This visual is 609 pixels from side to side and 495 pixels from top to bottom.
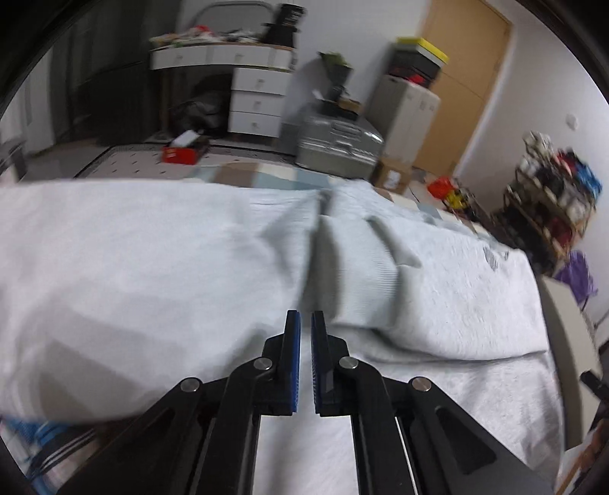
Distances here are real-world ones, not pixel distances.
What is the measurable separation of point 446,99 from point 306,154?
1499mm

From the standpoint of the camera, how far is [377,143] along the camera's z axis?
119.3cm

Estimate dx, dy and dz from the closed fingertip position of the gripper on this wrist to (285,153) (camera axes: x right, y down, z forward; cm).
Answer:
(-12.1, -72.8, 128.8)

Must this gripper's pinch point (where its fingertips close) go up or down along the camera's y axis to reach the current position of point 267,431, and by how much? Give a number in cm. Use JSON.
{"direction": "down", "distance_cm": 7.4}

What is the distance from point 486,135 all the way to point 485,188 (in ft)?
1.71

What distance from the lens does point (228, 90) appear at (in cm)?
112.7

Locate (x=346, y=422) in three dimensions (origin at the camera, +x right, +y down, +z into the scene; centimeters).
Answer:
(2.9, 11.2, 13.2)

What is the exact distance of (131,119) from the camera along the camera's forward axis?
101.0 cm

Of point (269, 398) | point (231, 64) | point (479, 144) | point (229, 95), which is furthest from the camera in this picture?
point (479, 144)

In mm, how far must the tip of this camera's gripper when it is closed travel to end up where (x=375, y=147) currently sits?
1347

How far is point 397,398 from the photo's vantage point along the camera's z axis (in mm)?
65

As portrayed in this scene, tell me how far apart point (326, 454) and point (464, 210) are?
1.91m

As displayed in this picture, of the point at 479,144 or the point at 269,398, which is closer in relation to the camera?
the point at 269,398

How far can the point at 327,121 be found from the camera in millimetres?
1131

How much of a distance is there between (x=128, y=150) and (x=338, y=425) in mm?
1778

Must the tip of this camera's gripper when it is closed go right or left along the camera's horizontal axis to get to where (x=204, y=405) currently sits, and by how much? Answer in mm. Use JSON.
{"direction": "left", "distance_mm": 32}

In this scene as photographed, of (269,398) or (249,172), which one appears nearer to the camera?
(269,398)

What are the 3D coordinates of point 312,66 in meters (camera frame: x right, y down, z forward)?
(0.058, -1.381, 1.248)

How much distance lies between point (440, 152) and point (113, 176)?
102.01 inches

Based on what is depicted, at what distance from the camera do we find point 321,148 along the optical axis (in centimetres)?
119.6

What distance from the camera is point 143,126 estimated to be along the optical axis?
3.780ft

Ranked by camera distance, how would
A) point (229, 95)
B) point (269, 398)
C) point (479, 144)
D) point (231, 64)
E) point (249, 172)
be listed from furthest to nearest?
point (479, 144)
point (229, 95)
point (231, 64)
point (249, 172)
point (269, 398)

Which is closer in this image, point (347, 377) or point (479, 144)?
point (347, 377)

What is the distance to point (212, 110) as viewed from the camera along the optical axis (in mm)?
1215

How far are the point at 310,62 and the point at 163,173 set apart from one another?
4.092 feet

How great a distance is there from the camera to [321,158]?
1.23 m

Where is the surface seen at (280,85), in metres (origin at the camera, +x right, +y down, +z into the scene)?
(-0.139, -1.016, 1.081)
